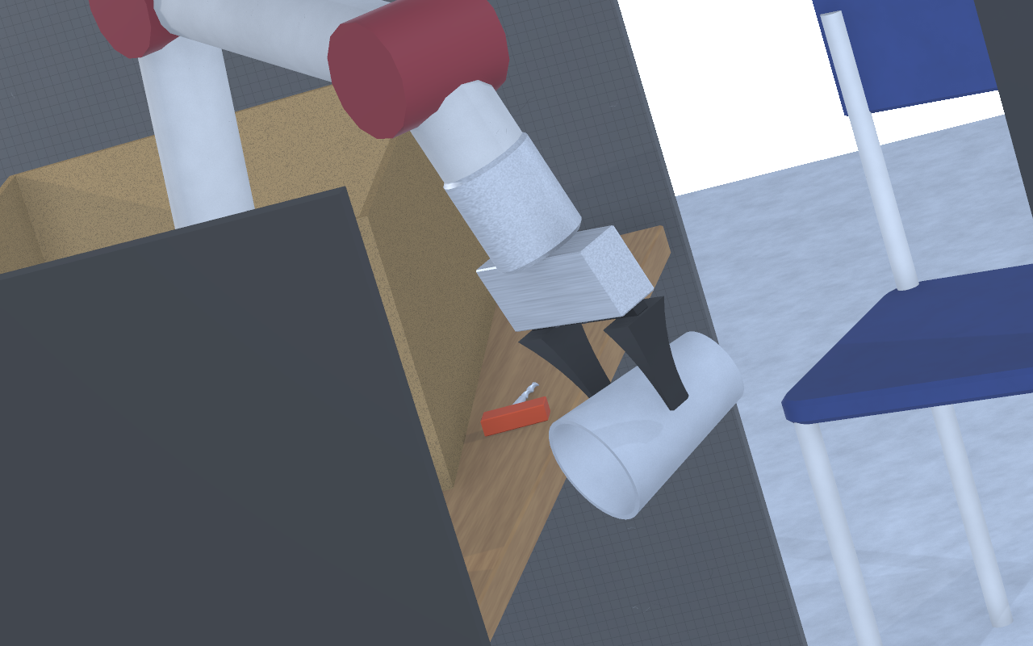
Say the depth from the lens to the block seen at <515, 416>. 2.97 m
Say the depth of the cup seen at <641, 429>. 2.25 m
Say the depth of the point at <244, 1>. 2.37 m
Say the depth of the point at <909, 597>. 5.02 m
